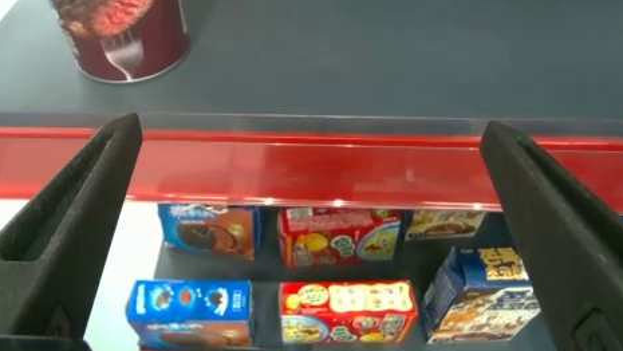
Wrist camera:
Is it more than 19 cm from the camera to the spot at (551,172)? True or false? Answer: False
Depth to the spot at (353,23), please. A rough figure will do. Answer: 26 cm
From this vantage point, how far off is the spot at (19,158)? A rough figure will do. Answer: 21 cm
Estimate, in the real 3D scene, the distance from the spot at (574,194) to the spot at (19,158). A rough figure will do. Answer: 23 cm
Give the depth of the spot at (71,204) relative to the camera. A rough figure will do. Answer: 9 cm
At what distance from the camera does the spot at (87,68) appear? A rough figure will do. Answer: 22 cm
